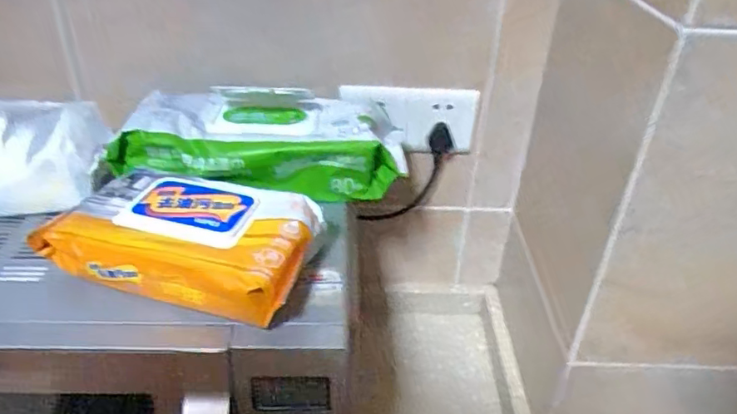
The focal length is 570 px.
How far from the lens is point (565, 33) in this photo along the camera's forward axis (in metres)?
0.68

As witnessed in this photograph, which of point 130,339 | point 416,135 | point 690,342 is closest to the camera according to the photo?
point 130,339

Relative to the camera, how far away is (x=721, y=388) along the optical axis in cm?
60.6

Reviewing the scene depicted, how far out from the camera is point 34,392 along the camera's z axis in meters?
0.44

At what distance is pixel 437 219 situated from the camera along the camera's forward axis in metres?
0.80

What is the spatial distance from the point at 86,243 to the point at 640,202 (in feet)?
1.46

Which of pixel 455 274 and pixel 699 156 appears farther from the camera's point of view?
pixel 455 274

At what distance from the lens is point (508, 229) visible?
82.7cm

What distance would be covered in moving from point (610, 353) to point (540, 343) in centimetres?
31.6

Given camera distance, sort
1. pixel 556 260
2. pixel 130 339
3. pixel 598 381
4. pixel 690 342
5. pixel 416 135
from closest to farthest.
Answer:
1. pixel 130 339
2. pixel 690 342
3. pixel 598 381
4. pixel 416 135
5. pixel 556 260

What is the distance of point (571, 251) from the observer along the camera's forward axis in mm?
840

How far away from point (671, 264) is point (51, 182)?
1.879 feet

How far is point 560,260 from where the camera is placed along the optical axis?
0.84 m

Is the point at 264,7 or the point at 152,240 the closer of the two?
the point at 152,240

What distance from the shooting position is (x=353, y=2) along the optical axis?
0.64 meters

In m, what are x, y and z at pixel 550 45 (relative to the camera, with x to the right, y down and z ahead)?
(0.219, -0.195, 0.691)

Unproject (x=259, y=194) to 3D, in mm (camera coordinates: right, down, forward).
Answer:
(-97, -12, 514)

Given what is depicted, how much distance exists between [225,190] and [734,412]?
0.58 metres

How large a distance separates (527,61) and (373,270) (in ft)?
1.16

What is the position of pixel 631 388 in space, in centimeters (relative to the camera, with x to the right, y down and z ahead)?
(28.8, 19.9, 62.8)

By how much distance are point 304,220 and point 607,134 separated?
473 millimetres

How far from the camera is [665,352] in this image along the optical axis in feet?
1.88

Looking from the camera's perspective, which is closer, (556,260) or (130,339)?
(130,339)
